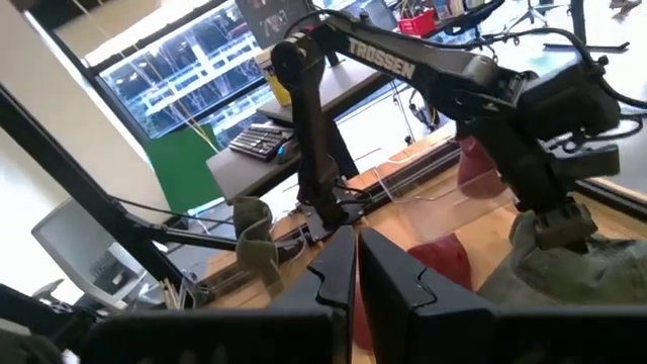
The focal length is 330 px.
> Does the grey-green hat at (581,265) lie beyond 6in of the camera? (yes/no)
yes
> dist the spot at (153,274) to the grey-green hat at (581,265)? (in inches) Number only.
28.5
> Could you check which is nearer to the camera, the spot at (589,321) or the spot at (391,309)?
spot at (589,321)
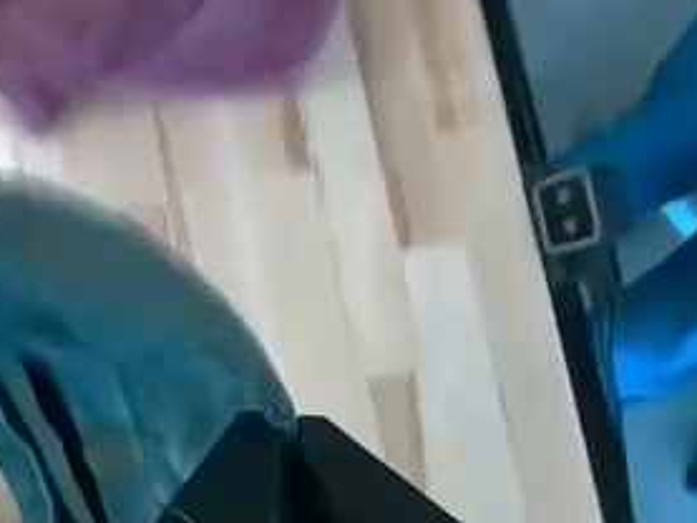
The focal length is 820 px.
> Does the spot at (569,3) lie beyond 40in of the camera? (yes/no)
yes
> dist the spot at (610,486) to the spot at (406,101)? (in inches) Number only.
10.7
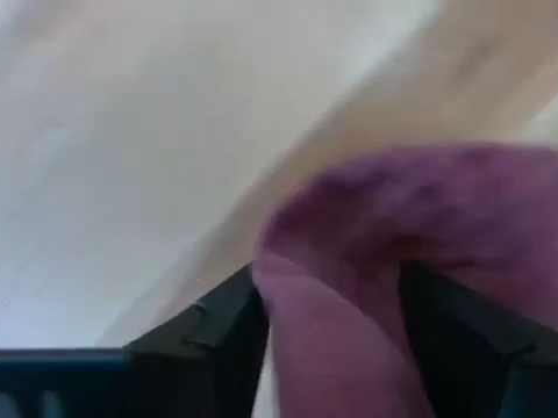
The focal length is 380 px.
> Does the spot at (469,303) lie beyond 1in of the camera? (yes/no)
yes
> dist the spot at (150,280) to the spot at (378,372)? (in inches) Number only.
2.9
